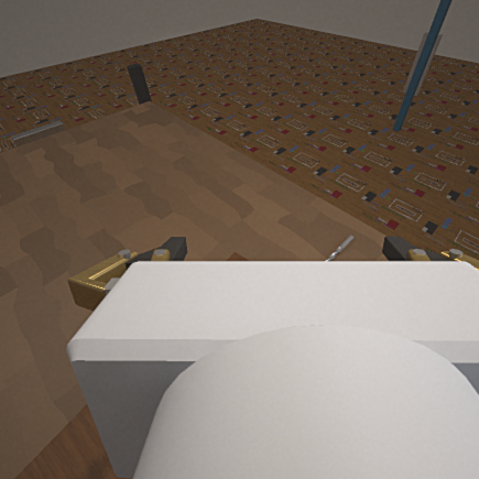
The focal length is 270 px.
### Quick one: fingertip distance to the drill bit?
15.6 inches

